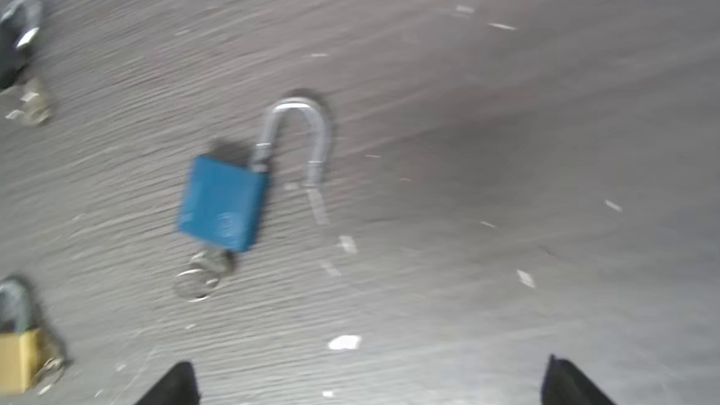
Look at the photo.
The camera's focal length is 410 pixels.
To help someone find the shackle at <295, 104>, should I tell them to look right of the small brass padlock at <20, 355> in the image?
yes

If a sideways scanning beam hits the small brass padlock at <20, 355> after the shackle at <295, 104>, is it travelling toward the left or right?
left

